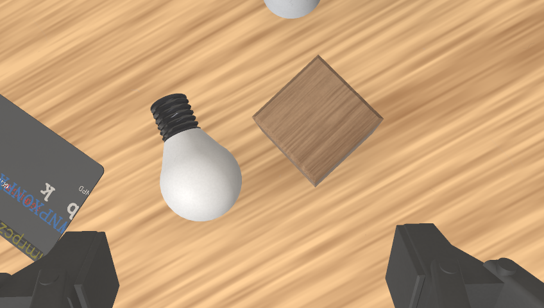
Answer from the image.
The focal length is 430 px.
**Question:** At what distance from the camera does the block located at (317,120) appear (cm)? Round it.
**Answer:** 16 centimeters

**Question:** Which sits further from the lens, the card located at (39,181) or point (179,163)?
**Answer:** the card located at (39,181)

**Question:** The bulb located at (194,163) is how far from the camera (cm)? Round it.
**Answer:** 16 centimeters

**Question:** Give the depth of point (188,208) relative to the camera. In cm, please. Round it.
**Answer:** 17 centimeters

